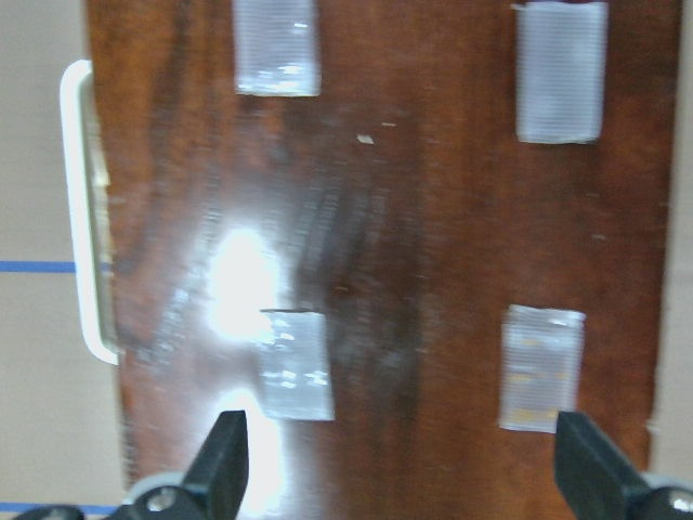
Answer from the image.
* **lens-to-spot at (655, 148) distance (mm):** 221
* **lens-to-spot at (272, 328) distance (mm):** 236
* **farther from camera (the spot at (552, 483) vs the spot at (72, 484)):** spot at (72, 484)
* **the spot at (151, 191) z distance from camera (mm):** 227
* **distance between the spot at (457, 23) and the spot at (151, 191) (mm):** 154
